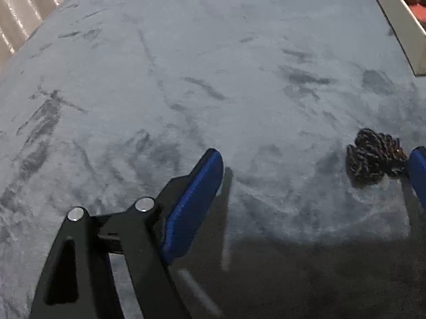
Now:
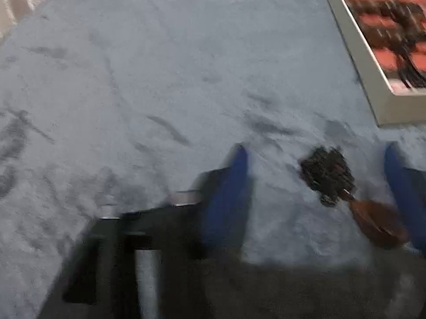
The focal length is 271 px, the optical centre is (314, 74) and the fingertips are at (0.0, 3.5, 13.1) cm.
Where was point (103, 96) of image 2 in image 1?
[137, 66]
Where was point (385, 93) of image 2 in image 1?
[421, 40]
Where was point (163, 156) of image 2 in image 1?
[198, 113]
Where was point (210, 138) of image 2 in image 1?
[247, 91]
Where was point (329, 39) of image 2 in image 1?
out of view
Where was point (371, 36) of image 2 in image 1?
out of view
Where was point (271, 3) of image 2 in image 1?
out of view
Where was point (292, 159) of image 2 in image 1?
[329, 106]
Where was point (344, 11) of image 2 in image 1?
out of view
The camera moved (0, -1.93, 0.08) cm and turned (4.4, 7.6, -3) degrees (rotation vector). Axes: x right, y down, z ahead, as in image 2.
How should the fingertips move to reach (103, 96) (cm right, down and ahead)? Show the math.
In image 1: (137, 66)
Lens distortion: too large to triangulate
Estimated depth: about 16.7 cm
Right of the camera: about -16.9 cm
Down from the camera: about 1.8 cm
Offset = (right, down, depth) - fingertips = (-16.9, 1.8, 16.7) - (0.0, 3.5, 13.1) = (-16.9, -1.7, 3.6) cm
If I closed now, would that point be between the fingertips? no
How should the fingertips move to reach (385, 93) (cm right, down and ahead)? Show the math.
In image 1: (421, 40)
Lens distortion: too large to triangulate
Estimated depth: about 17.1 cm
Right of the camera = (x - centre x) * depth / focal length = (385 - 314) * 17.1 / 271 = 4.5 cm
Down from the camera = (y - centre y) * depth / focal length = (93 - 74) * 17.1 / 271 = 1.2 cm
Offset = (right, down, depth) - fingertips = (4.5, 1.2, 17.1) - (0.0, 3.5, 13.1) = (4.5, -2.3, 4.0) cm
If I closed now, would that point be between the fingertips? no
